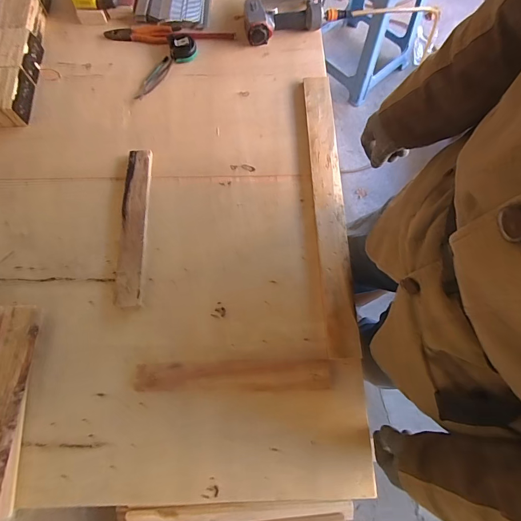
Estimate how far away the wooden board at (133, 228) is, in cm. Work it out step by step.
Opposite edges: (139, 150), (127, 307)
Actual size ≈ 32.8 cm
Size in the image = √((139 - 127)² + (307 - 150)²) = 157 px
Focal length ≈ 340 px
Depth = focal length × actual size / size in the image = 340 × 32.8 / 157 = 71.0 cm
